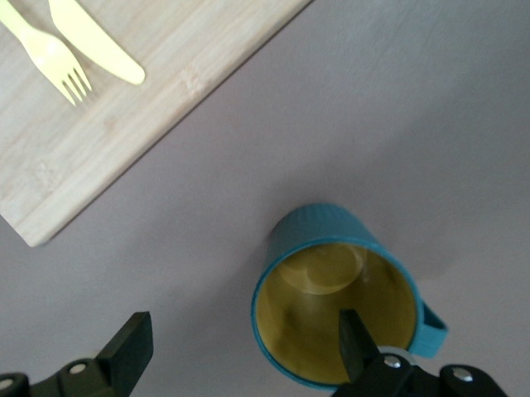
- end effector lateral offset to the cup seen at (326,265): right by 6 centimetres
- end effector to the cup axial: 8 centimetres
